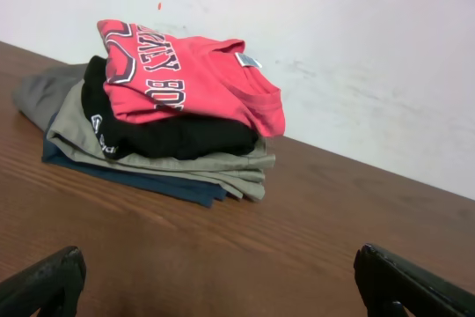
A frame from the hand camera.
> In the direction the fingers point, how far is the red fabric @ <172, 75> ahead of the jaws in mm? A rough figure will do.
282 millimeters
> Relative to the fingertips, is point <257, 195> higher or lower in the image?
higher
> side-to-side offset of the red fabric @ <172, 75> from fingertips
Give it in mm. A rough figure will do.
58 millimeters to the left
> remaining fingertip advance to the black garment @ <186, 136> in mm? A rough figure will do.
246 millimeters
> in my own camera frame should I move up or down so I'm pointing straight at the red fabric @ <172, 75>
up
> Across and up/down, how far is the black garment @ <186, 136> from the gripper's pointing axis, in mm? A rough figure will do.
40 millimeters to the left / 53 millimeters down
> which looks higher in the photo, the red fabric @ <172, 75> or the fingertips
the red fabric @ <172, 75>
